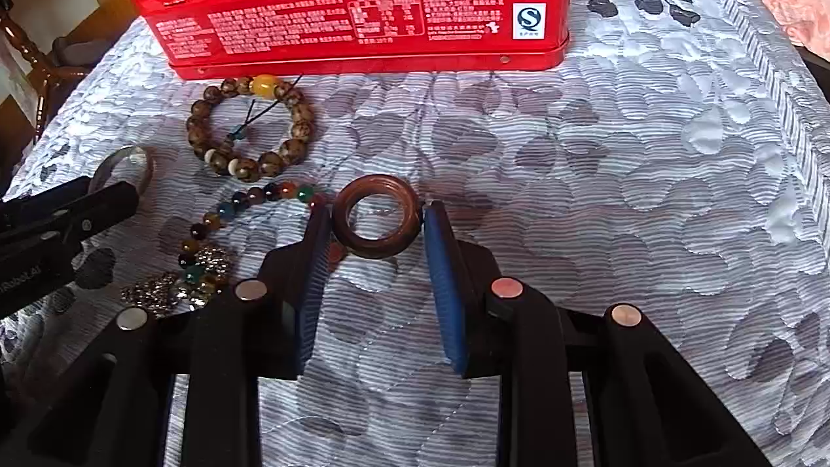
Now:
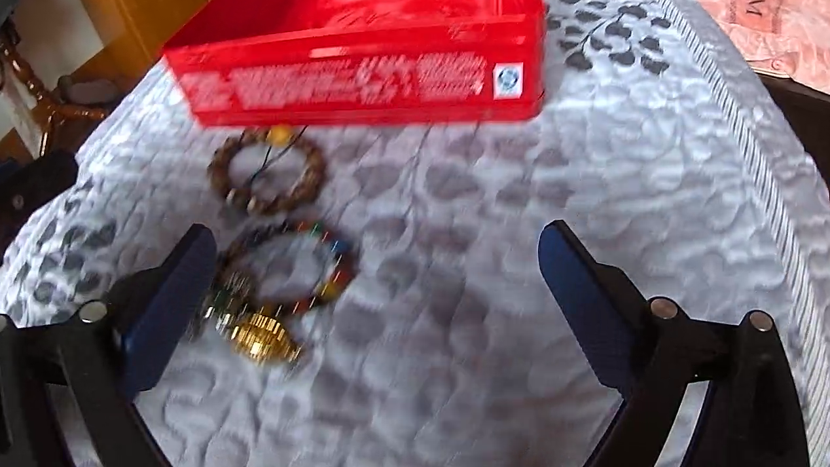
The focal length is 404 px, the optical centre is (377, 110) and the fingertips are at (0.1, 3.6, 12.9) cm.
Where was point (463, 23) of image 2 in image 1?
out of view
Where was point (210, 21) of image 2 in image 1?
out of view
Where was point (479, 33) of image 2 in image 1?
out of view
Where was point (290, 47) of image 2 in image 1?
out of view
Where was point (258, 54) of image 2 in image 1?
out of view
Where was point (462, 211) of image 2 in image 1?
[476, 174]
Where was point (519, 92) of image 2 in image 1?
[541, 34]
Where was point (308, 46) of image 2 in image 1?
out of view
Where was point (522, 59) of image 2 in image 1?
out of view
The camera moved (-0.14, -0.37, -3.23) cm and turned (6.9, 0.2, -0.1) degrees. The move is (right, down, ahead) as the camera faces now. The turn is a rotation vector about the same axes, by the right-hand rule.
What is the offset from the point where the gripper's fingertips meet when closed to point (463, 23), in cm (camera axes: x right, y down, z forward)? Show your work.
Match in image 1: out of view, so can't triangulate
Depth by eye ≈ 19.1 cm
Right of the camera ≈ 4.2 cm
Down from the camera ≈ -4.2 cm
From the fingertips = (right, down, depth) − fingertips = (4.2, -4.2, 19.1) − (0.1, 3.6, 12.9) = (4.1, -7.8, 6.2) cm
Between the fingers? no
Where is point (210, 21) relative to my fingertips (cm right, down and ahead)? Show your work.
Match in image 1: out of view, so can't triangulate
Depth by eye ≈ 30.3 cm
Right of the camera ≈ -13.6 cm
Down from the camera ≈ -7.2 cm
From the fingertips = (right, down, depth) − fingertips = (-13.6, -7.2, 30.3) − (0.1, 3.6, 12.9) = (-13.7, -10.8, 17.4) cm
Between the fingers? no
